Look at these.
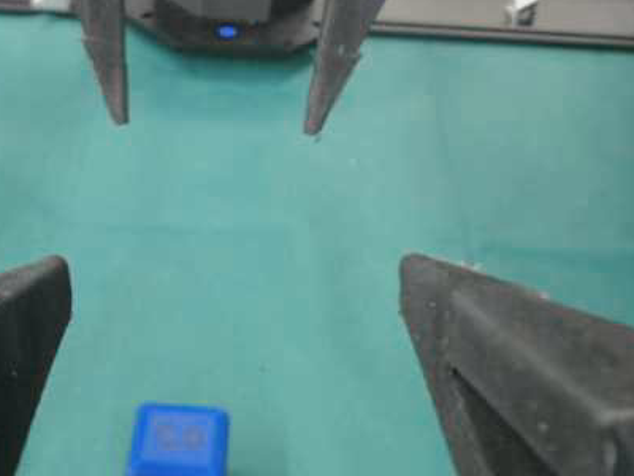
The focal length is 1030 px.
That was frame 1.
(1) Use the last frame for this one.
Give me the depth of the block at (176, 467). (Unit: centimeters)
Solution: 40.1
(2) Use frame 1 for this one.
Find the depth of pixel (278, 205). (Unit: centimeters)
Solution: 60.6
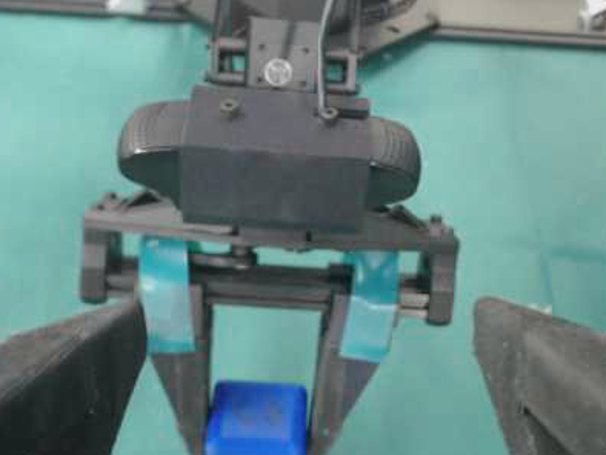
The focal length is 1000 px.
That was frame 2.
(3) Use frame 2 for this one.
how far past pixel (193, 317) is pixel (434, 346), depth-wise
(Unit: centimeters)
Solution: 18.7
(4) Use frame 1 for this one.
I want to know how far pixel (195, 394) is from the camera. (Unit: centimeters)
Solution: 48.8
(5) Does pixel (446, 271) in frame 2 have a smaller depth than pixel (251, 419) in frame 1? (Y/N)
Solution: Y
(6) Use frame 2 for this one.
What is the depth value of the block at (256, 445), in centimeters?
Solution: 35.1
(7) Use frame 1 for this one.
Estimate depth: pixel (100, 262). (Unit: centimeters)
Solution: 54.7
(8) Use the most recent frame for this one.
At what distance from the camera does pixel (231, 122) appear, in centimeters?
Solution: 27.4
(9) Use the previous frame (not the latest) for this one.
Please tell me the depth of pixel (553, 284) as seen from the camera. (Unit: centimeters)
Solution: 58.5
